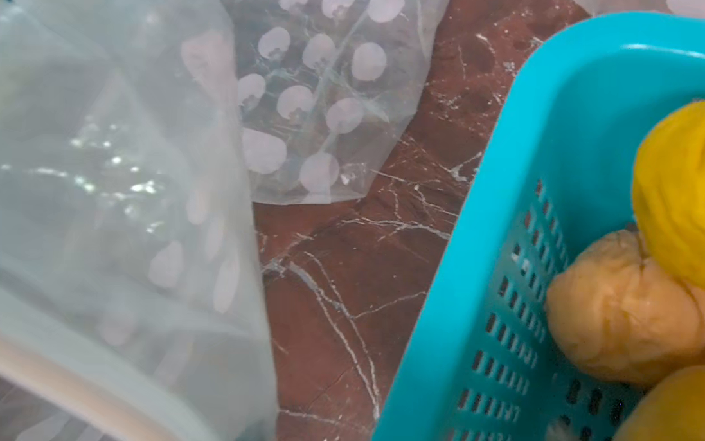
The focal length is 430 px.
How do the point at column 646, row 56 and the point at column 571, row 332 compare, which is closer to the camera? Use a full sentence. Answer: Between the point at column 646, row 56 and the point at column 571, row 332, the one more in the foreground is the point at column 646, row 56.
Based on this photo, what's the distance between the point at column 326, row 146 and the point at column 646, row 56? Measure in cm. Use a full sentence. Answer: The distance from the point at column 326, row 146 to the point at column 646, row 56 is 18.5 centimetres.
How much more remote from the camera is the point at column 432, row 8 than the point at column 641, row 280? Measure in cm. Use a full sentence. Answer: The difference in camera distance, the point at column 432, row 8 minus the point at column 641, row 280, is 14.2 centimetres.
Camera-to-point at column 434, row 62 range? Measure in cm. Use a full sentence. Answer: The photo places the point at column 434, row 62 at a depth of 26.5 centimetres.
Say how far the point at column 432, row 8 is from the point at column 434, row 62. Measure in cm. Use a full sentence. Answer: The segment joining the point at column 432, row 8 and the point at column 434, row 62 has a length of 3.7 centimetres.
what is distance between the point at column 641, row 280 and the point at column 571, row 332
Measure in cm. Use a full sentence. Answer: The direct distance between the point at column 641, row 280 and the point at column 571, row 332 works out to 2.8 centimetres.
how about the point at column 354, row 108, is it farther than 19 centimetres from the camera
Yes or no? Answer: yes
